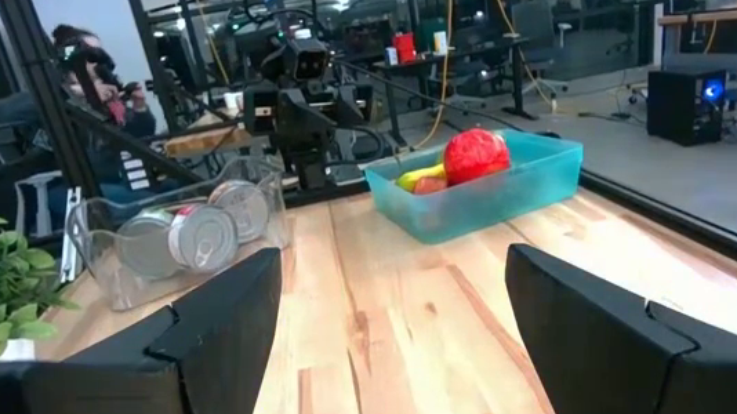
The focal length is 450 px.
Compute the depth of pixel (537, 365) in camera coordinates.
94 millimeters
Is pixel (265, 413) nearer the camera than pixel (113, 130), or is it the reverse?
pixel (265, 413)
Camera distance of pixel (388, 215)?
630 millimeters
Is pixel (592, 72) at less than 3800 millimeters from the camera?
no
